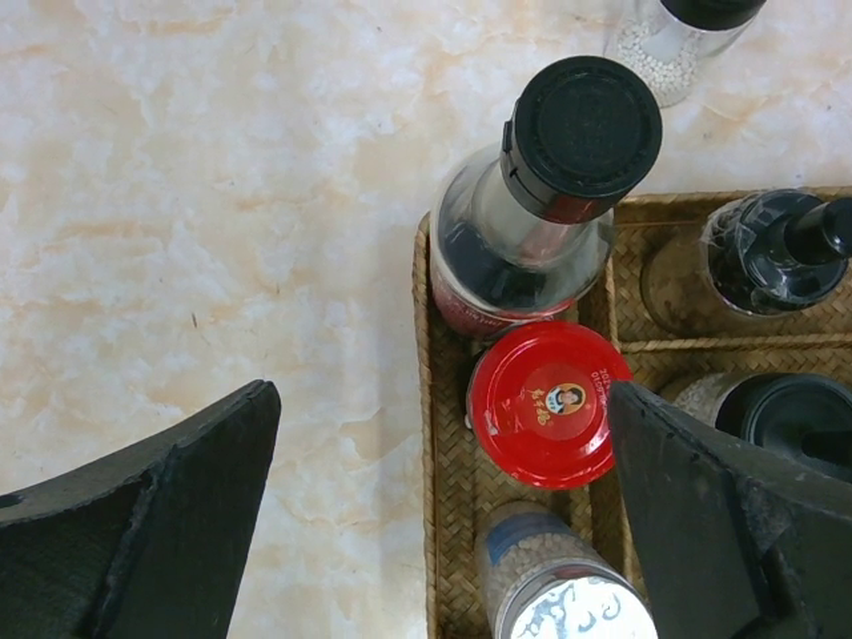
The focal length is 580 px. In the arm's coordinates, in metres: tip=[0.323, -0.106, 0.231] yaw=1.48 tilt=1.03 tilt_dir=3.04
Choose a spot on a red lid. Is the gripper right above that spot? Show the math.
Red lid: at (550, 366)
Where the gripper would land: (433, 404)
Offset right in the picture ≈ 0.045 m
Offset up in the picture ≈ 0.014 m
Picture right, in the arm's axes = (cos(yaw), sin(yaw)) = (cos(1.48), sin(1.48)) = (0.091, 0.996)
Picture up, in the arm's axes = (-sin(yaw), cos(yaw)) = (-0.996, 0.091)
Move = offset right × picture right + offset up × picture up = 0.045 × (0.091, 0.996) + 0.014 × (-0.996, 0.091) = (-0.010, 0.046) m
New position = tip + move = (0.323, -0.106) + (-0.010, 0.046) = (0.313, -0.060) m
Distance to move = √((-0.010)² + 0.046²) = 0.047 m
Lined up (within 0.02 m)? 0.047 ≥ 0.02, so no
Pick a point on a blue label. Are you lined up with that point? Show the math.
Blue label: at (527, 525)
Where the gripper would land: (433, 404)
Offset right in the picture ≈ 0.048 m
Offset up in the picture ≈ -0.060 m
Picture right, in the arm's axes = (cos(yaw), sin(yaw)) = (cos(1.48), sin(1.48)) = (0.091, 0.996)
Picture up, in the arm's axes = (-sin(yaw), cos(yaw)) = (-0.996, 0.091)
Move = offset right × picture right + offset up × picture up = 0.048 × (0.091, 0.996) + (-0.060) × (-0.996, 0.091) = (0.064, 0.042) m
New position = tip + move = (0.323, -0.106) + (0.064, 0.042) = (0.387, -0.064) m
Distance to move = √(0.064² + 0.042²) = 0.077 m
Lined up (within 0.02 m)? 0.077 ≥ 0.02, so no
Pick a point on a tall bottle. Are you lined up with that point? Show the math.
Tall bottle: at (747, 269)
Where the gripper would land: (433, 404)
Offset right in the picture ≈ 0.142 m
Offset up in the picture ≈ 0.060 m
Picture right, in the arm's axes = (cos(yaw), sin(yaw)) = (cos(1.48), sin(1.48)) = (0.091, 0.996)
Picture up, in the arm's axes = (-sin(yaw), cos(yaw)) = (-0.996, 0.091)
Move = offset right × picture right + offset up × picture up = 0.142 × (0.091, 0.996) + 0.060 × (-0.996, 0.091) = (-0.047, 0.147) m
New position = tip + move = (0.323, -0.106) + (-0.047, 0.147) = (0.276, 0.041) m
Distance to move = √((-0.047)² + 0.147²) = 0.154 m
Lined up (within 0.02 m)? 0.154 ≥ 0.02, so no
